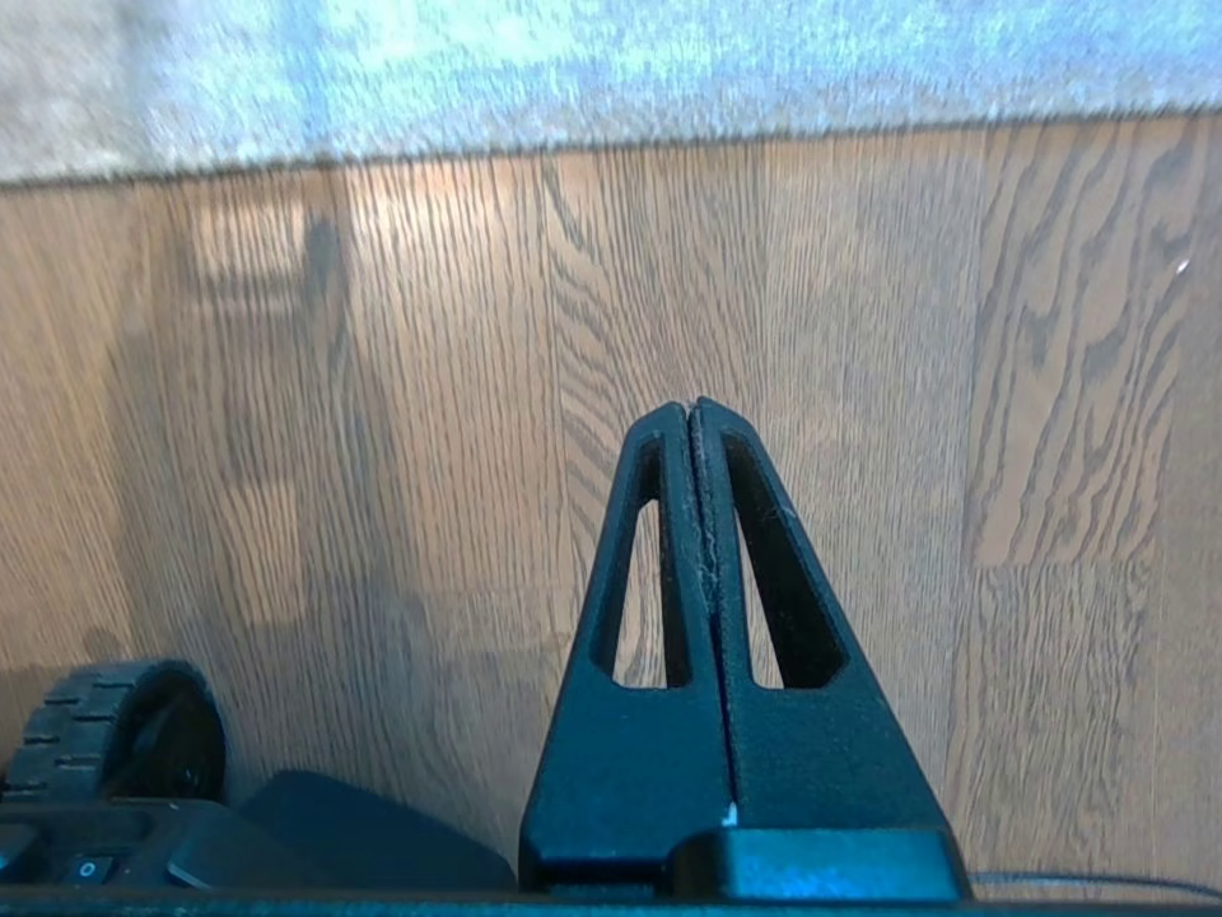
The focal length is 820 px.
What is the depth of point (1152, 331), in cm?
48.0
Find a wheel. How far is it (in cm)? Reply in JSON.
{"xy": [125, 727], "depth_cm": 46.1}
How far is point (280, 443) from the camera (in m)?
0.509
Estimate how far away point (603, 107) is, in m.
0.443
